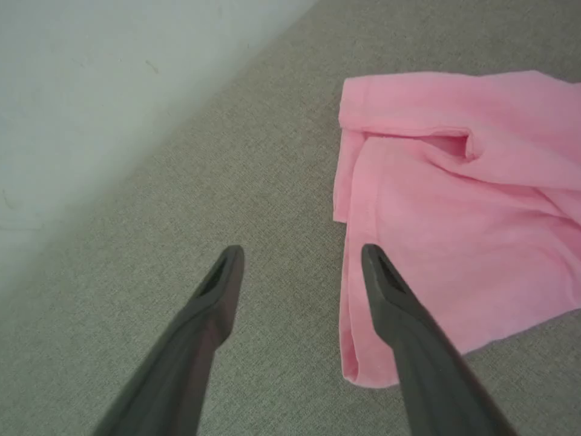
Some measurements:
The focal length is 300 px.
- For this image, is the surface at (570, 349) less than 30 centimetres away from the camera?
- Yes
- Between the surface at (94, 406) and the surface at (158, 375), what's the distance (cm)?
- About 22.3 centimetres
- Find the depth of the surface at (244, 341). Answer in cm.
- About 20.7 centimetres
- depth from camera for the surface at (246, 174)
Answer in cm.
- About 26.2 centimetres
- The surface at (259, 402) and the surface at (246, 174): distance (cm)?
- About 17.1 centimetres
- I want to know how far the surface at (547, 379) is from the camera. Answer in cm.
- About 15.7 centimetres
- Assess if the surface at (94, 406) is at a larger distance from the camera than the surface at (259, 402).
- Yes
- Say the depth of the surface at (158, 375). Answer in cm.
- About 6.2 centimetres
